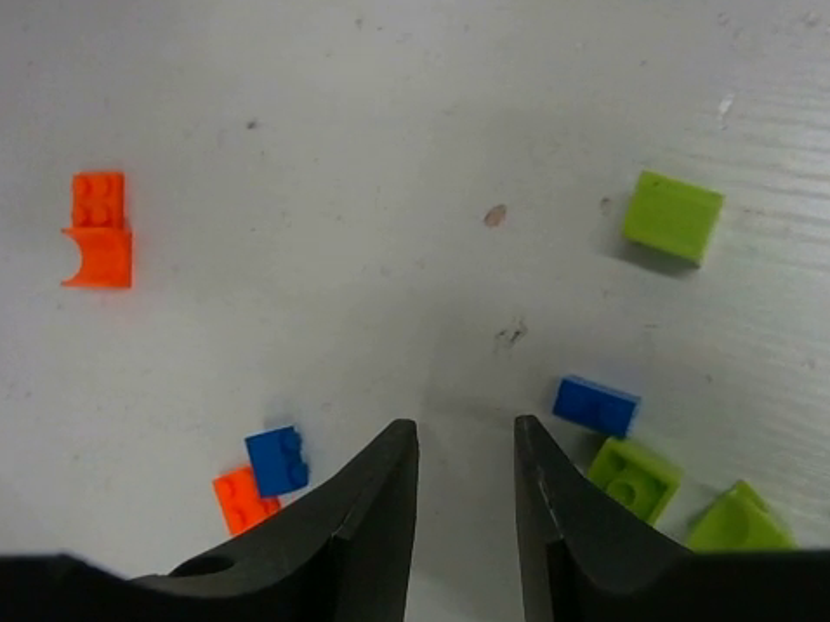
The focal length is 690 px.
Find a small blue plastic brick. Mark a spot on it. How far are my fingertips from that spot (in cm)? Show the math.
Where the fingertips would meet: at (465, 432), depth ≈ 14.9 cm
Small blue plastic brick: at (587, 403), depth ≈ 14.0 cm
Ahead = object depth - fingertip depth = 14.0 - 14.9 = -0.9 cm
Right of the fingertips ≈ 2.5 cm
Down from the fingertips ≈ -0.7 cm
Distance = sqrt(ahead^2 + right^2 + down^2) = sqrt((-0.9)^2 + 2.5^2 + (-0.7)^2) = 2.7 cm
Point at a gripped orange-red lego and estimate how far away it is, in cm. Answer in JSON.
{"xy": [245, 511], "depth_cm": 17.6}
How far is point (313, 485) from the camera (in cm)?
17.2
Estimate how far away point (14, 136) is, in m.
0.202
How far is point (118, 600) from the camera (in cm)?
3.7
